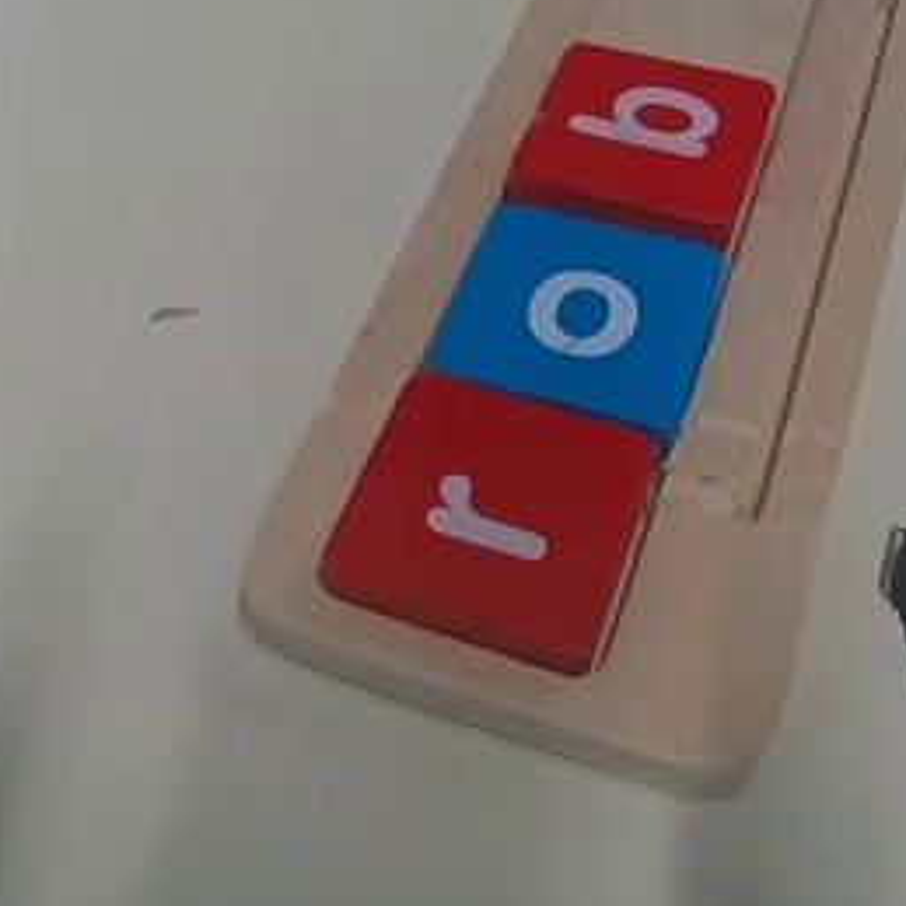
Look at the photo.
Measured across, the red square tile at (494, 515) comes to 31 mm.
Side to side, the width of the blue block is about 31 mm.
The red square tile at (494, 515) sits 156 mm from the camera.
